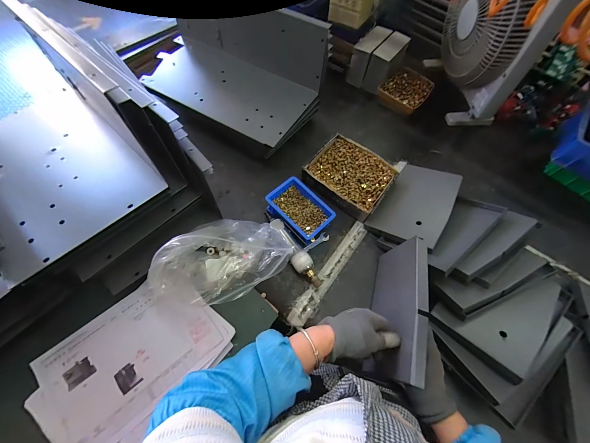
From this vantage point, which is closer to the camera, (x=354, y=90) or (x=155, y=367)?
(x=155, y=367)

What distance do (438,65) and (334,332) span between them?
3.709 feet

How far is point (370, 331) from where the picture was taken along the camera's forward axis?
0.40 metres

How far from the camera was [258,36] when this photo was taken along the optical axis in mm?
748

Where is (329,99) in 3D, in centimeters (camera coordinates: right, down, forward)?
(11.8, -42.0, 87.8)

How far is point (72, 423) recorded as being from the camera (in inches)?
17.03

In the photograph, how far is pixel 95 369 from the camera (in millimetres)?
469

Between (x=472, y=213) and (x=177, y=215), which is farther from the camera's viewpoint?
(x=472, y=213)

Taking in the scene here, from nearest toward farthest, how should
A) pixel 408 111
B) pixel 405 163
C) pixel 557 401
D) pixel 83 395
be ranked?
pixel 83 395, pixel 557 401, pixel 405 163, pixel 408 111

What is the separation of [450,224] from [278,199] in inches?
16.19

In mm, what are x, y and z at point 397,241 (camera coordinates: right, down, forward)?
(238, 48, 591)

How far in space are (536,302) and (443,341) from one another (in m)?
0.26

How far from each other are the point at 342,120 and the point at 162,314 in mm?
758

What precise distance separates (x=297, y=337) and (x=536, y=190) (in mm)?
1066

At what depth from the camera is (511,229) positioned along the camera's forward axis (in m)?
0.58

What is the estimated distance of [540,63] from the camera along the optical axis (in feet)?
3.46

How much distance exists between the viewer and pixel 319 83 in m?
0.74

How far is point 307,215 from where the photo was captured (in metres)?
0.62

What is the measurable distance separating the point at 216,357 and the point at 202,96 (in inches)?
26.36

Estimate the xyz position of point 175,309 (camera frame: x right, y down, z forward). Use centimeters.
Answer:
(-24.5, 18.0, 52.1)

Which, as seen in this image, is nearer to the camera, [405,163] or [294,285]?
[294,285]

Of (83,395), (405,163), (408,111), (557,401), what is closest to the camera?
(83,395)

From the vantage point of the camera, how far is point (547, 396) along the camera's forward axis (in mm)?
513
